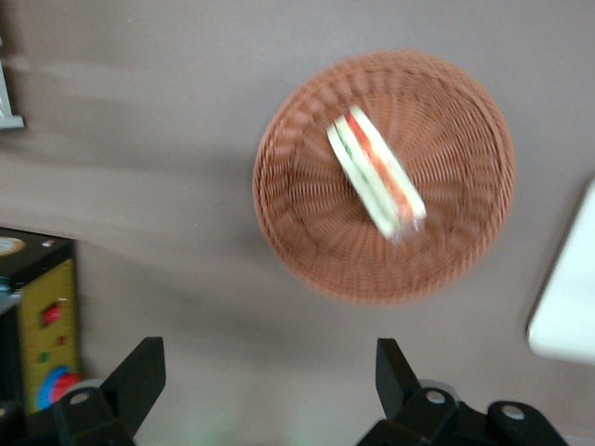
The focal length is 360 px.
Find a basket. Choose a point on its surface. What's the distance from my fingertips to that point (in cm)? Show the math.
Where the fingertips would meet: pixel (273, 343), depth ≈ 16.3 cm
Basket: pixel (297, 232), depth ≈ 46.9 cm
Ahead = object depth − fingertip depth = 46.9 − 16.3 = 30.6 cm
Right of the fingertips ≈ 0.9 cm
Down from the fingertips ≈ -4.6 cm
Total distance = √(ahead² + right² + down²) = √(30.6² + 0.9² + (-4.6)²) = 31.0 cm
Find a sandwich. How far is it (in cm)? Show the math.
Pixel: (376, 173)
Opposite edges: (353, 187), (397, 160)
Size in the image = √((397 − 353)² + (187 − 160)²) = 52 px
True size ≈ 5.1 cm
Distance from the camera = focal length × true size ÷ size in the image = 360 × 5.1 ÷ 52 = 35.3 cm
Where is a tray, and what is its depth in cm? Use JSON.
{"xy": [569, 307], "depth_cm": 50.7}
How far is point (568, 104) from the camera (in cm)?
42.4
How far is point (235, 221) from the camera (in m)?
0.489
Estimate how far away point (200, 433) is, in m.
0.615
